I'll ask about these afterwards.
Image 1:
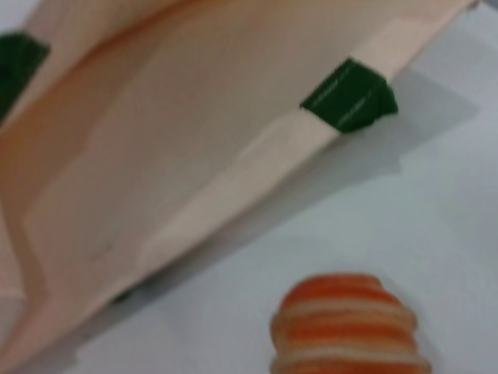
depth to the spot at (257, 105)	12 inches
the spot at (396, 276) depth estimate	9 inches
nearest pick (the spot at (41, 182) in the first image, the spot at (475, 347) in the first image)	the spot at (475, 347) in the first image
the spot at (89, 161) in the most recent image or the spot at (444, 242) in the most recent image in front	the spot at (444, 242) in the most recent image
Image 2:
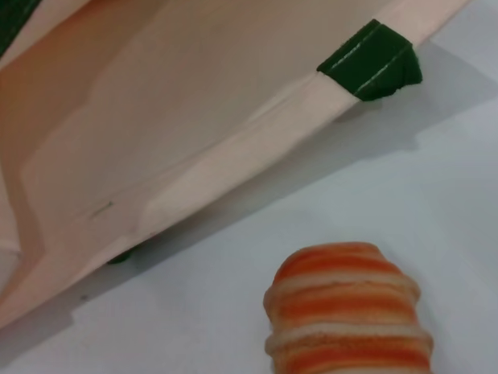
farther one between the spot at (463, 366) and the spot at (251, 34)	the spot at (251, 34)
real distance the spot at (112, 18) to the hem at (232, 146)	6 inches
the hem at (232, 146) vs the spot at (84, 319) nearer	the spot at (84, 319)
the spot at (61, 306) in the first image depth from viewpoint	10 inches
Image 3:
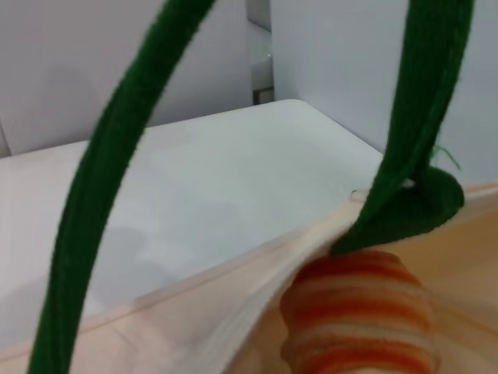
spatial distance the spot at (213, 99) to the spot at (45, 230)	17 inches
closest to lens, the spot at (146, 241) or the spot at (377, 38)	the spot at (146, 241)
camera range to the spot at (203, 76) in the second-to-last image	12 inches
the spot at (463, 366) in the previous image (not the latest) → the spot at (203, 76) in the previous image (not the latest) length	8 inches
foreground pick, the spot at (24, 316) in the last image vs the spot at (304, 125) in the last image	the spot at (24, 316) in the last image
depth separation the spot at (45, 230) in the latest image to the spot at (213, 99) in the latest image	13 inches
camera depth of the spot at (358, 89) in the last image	26 inches
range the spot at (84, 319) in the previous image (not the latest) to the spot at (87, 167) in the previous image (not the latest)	3 inches
